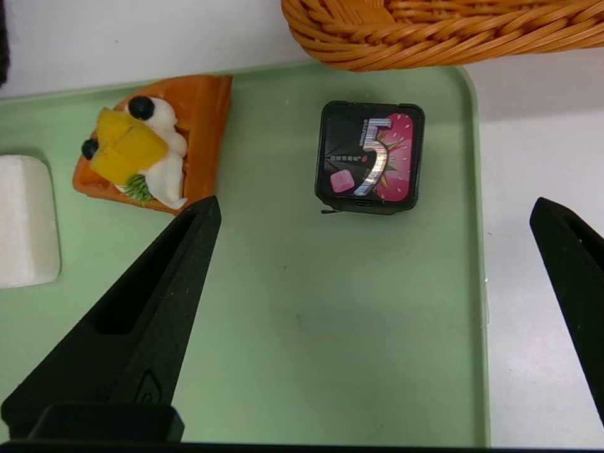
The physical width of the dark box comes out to 0.042 m.
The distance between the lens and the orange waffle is 0.213 m.
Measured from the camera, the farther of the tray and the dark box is the tray.
